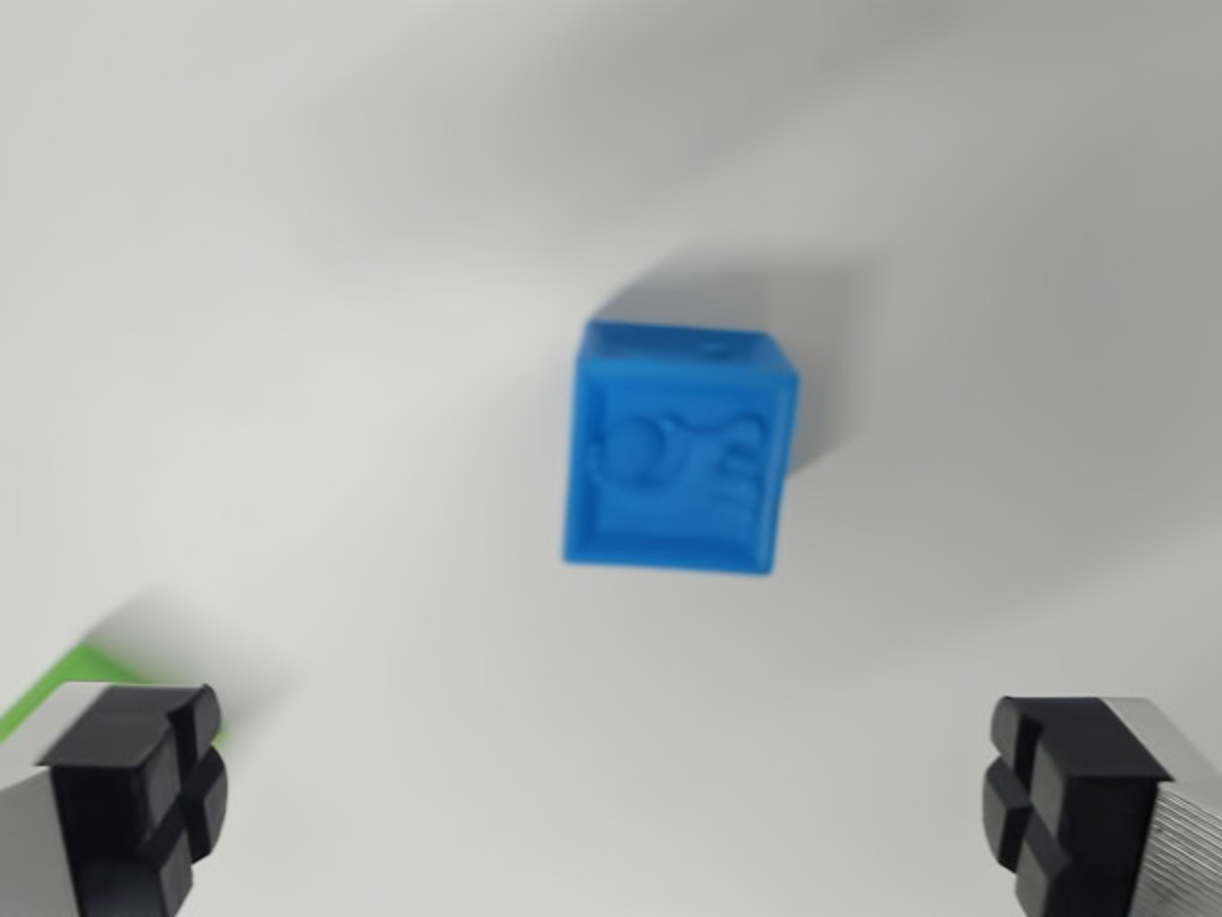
Query: To pick up the small blue plastic cube, how wide is it across, in centimetres? Roughly is fine.
Result: 5 cm
Query: Estimate the camera's range to the small blue plastic cube. I need it in centimetres. Roughly is fine.
Result: 23 cm
